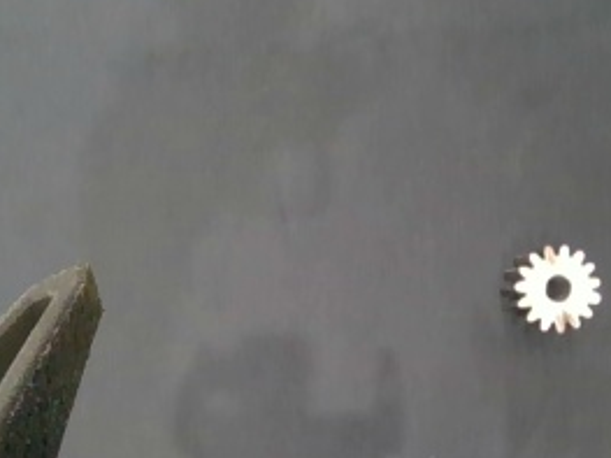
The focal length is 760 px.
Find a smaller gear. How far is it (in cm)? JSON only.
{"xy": [554, 284], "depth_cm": 44.5}
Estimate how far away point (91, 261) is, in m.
0.444
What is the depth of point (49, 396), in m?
0.106
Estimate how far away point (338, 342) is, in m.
0.457
